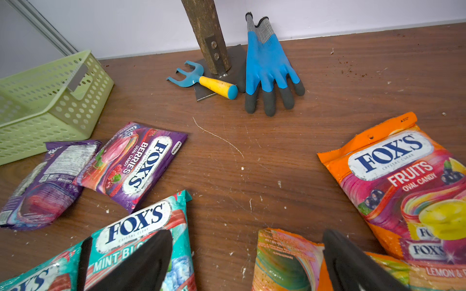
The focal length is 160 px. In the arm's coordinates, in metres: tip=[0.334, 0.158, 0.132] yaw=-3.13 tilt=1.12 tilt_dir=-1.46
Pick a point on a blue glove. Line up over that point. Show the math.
Blue glove: pixel (267, 68)
Spot straight below the gripper: (261, 257)
Offset right in the image ≈ 0.036 m
Offset up in the image ≈ 0.295 m
Image right, in the arm's axes = (cos(yaw), sin(yaw)) = (cos(-3.13), sin(-3.13)) = (-1.000, -0.012)
Image up, in the arm's axes = (-sin(yaw), cos(yaw)) = (0.012, -1.000)
Move = offset right × image right + offset up × image up = 0.036 × (-1.000, -0.012) + 0.295 × (0.012, -1.000) = (-0.032, -0.295) m
Goal = tip + move = (0.334, 0.158) + (-0.032, -0.295) = (0.302, -0.137) m
Length of the move = √((-0.032)² + (-0.295)²) = 0.297 m
Lined up before moving (within 0.02 m)? 0.297 ≥ 0.02, so no
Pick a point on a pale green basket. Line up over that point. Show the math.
Pale green basket: pixel (52, 101)
Spot straight below the gripper: (261, 257)
Offset right in the image ≈ -0.377 m
Offset up in the image ≈ 0.233 m
Image right, in the arm's axes = (cos(yaw), sin(yaw)) = (cos(-3.13), sin(-3.13)) = (-1.000, -0.012)
Image up, in the arm's axes = (-sin(yaw), cos(yaw)) = (0.012, -1.000)
Move = offset right × image right + offset up × image up = -0.377 × (-1.000, -0.012) + 0.233 × (0.012, -1.000) = (0.380, -0.228) m
Goal = tip + move = (0.334, 0.158) + (0.380, -0.228) = (0.714, -0.070) m
Length of the move = √(0.380² + (-0.228)²) = 0.443 m
Lined up before moving (within 0.02 m)? 0.443 ≥ 0.02, so no
